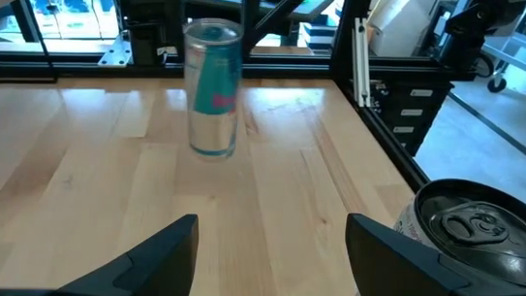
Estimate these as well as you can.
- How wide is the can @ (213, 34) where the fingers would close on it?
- 5 cm
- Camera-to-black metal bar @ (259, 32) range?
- 53 cm
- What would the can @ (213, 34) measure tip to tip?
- 15 cm
